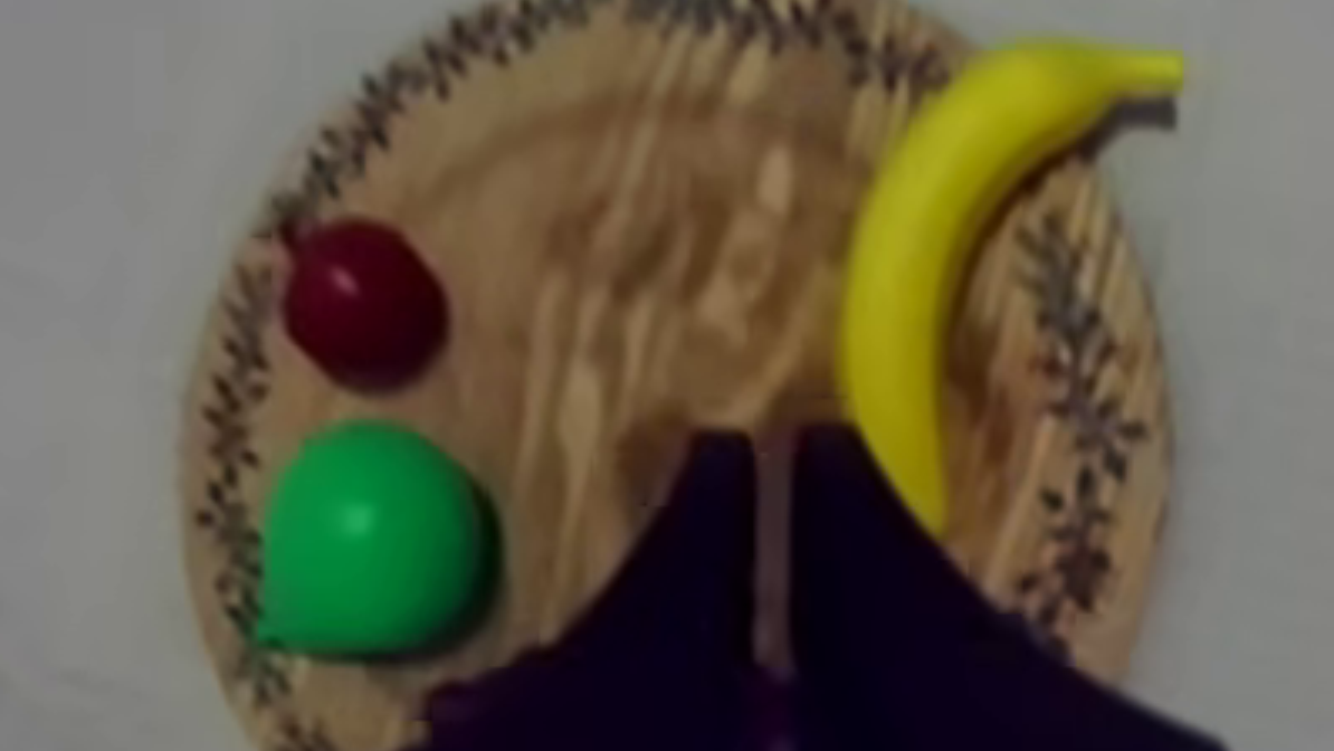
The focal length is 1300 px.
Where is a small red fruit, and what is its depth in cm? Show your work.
Position in the image: (367, 306)
Edges: (297, 238), (423, 364)
Apparent span = √((423 - 297)² + (364 - 238)²) = 178 px
True span ≈ 5.9 cm
Distance from the camera = focal length · true span / apparent span = 1300 · 5.9 / 178 = 43.1 cm
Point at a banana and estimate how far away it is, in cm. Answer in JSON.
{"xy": [1030, 95], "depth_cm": 36.1}
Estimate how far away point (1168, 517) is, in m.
0.350
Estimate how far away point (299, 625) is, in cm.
36.7
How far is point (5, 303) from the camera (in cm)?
50.4
